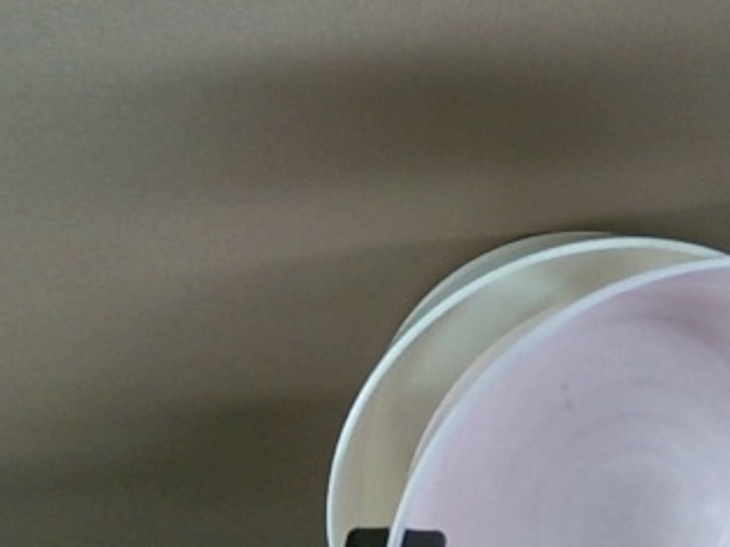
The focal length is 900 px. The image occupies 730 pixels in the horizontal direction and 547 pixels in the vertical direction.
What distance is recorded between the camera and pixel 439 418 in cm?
15.5

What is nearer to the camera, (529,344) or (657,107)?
(529,344)

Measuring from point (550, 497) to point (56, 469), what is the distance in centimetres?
12.4

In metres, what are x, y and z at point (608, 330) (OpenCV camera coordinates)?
(0.055, 0.013, 0.198)

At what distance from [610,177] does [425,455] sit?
98 millimetres

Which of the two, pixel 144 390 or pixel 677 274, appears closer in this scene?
pixel 677 274

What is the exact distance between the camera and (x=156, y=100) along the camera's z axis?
0.677 ft

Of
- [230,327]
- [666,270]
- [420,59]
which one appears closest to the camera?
[666,270]

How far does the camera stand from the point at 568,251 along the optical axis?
0.650 ft

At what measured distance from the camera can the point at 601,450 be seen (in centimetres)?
20.6

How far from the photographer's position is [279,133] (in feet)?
0.685

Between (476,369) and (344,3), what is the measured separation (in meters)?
0.091

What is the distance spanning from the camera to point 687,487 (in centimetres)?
20.6

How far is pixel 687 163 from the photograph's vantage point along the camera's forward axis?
0.694 ft

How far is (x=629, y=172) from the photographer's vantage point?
0.212 m

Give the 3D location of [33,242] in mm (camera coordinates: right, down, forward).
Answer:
(-77, -7, 217)

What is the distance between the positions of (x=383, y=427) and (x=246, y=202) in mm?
62

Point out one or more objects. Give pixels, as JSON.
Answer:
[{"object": "white bowl", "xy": [476, 341]}]
